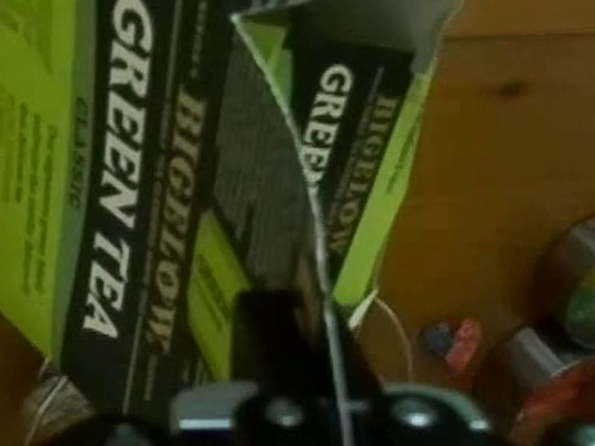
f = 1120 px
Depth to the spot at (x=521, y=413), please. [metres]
0.585 metres.

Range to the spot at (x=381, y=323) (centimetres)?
The spot at (x=381, y=323) sits about 54.2 centimetres away.

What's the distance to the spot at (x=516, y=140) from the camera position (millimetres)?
Approximately 514 millimetres.

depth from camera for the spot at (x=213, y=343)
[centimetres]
Roughly 20.5 centimetres from the viewpoint.

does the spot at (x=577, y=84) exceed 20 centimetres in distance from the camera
Yes.

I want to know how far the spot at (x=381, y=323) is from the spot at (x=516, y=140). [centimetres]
Just about 10.4 centimetres.

